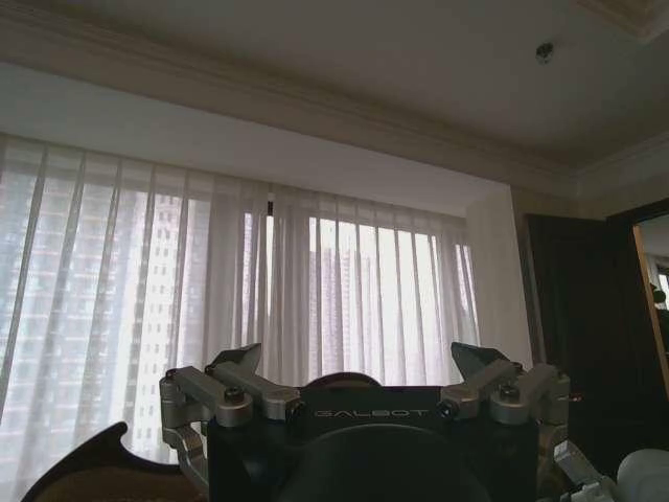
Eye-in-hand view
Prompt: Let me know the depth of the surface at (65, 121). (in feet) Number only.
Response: 6.4

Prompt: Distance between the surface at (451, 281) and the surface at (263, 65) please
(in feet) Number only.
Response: 7.5

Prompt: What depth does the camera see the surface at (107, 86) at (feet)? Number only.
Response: 5.5

